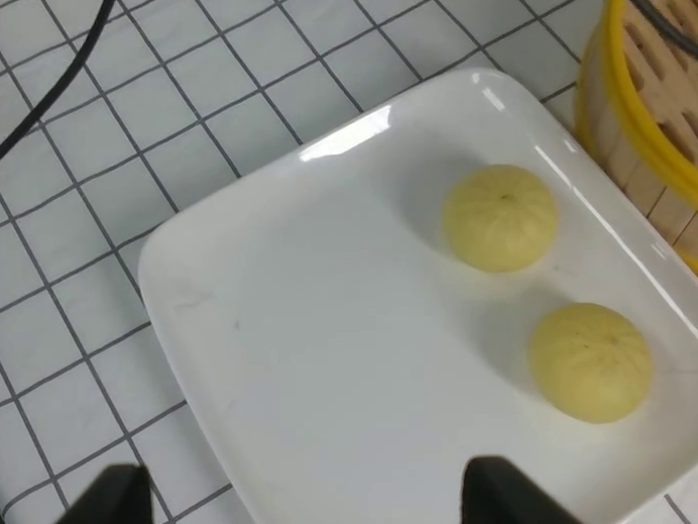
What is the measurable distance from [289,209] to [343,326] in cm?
7.4

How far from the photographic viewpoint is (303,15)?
1.849ft

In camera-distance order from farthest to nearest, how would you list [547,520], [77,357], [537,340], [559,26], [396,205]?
[559,26], [396,205], [77,357], [537,340], [547,520]

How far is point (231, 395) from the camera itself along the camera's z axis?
44.6cm

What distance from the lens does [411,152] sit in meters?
0.510

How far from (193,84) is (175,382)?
188 mm

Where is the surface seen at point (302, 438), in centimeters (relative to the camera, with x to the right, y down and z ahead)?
(-2.2, 8.5, 43.7)

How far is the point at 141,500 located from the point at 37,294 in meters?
0.400

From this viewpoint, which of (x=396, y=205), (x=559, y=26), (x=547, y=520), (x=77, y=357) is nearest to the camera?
(x=547, y=520)

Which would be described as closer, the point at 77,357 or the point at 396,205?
the point at 77,357

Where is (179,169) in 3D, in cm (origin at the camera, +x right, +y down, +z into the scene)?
(-9.6, -5.3, 51.5)

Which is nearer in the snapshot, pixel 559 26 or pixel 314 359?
pixel 314 359

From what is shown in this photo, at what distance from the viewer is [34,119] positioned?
527mm

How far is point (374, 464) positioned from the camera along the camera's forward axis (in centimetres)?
43.1

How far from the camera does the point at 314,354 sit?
17.97 inches

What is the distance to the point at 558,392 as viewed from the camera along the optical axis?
16.61 inches

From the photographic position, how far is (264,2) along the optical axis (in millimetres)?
569

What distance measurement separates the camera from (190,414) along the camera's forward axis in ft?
1.470

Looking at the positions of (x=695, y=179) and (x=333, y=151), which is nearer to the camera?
(x=695, y=179)

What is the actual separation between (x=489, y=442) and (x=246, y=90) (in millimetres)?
247

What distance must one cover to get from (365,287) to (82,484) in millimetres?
172

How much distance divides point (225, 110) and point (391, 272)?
144 millimetres

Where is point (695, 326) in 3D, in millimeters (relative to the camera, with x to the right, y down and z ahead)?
(163, 31, 452)
